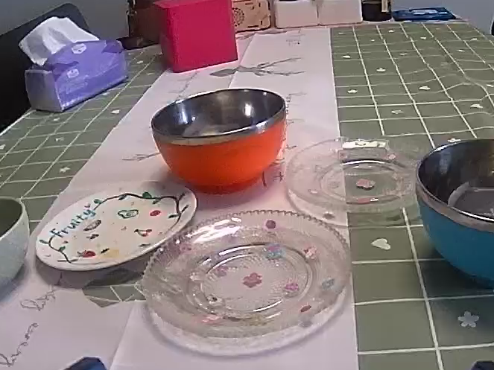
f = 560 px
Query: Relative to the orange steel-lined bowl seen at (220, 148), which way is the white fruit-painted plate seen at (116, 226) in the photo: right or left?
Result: left
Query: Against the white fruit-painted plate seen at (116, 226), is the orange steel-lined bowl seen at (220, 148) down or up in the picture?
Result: up
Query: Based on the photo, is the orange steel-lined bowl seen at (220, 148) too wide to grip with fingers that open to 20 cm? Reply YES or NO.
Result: NO
